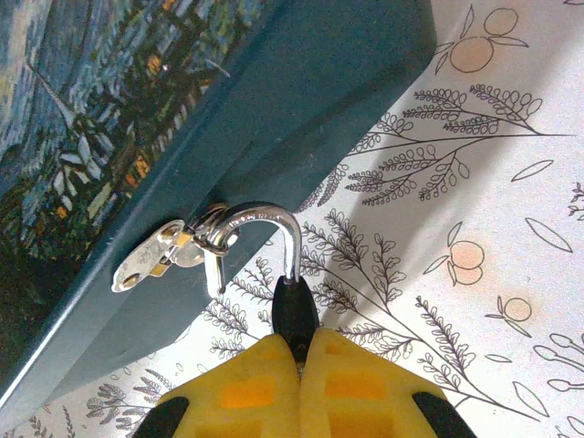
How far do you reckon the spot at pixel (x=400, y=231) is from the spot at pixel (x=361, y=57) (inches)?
Best guess: 2.2 in.
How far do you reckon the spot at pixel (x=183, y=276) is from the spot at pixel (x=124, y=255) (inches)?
Best guess: 1.5 in.
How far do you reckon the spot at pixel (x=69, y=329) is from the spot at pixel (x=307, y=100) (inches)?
Best guess: 2.9 in.
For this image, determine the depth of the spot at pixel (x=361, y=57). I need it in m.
Estimated at 0.081 m.
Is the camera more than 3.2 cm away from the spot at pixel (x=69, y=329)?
Yes.
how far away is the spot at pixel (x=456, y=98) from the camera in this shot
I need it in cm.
I'd estimate 10.8 cm.
